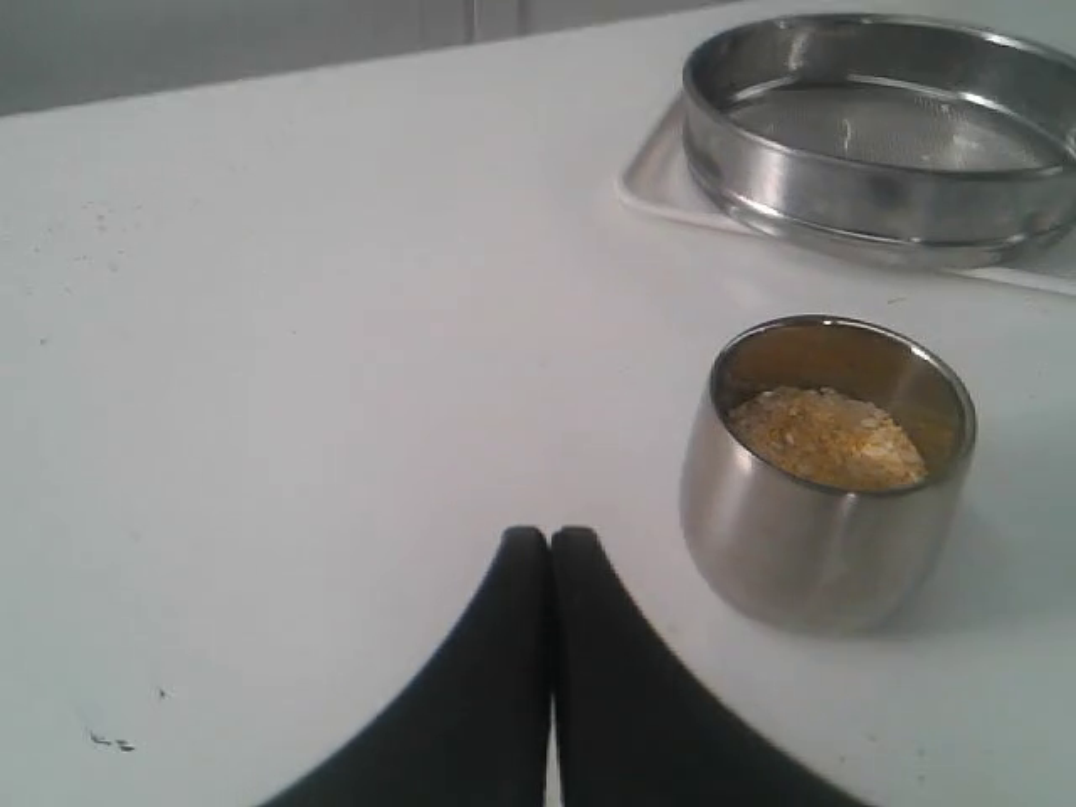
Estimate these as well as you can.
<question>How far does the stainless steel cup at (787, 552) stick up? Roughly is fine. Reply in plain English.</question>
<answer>I'd say 8 cm.</answer>
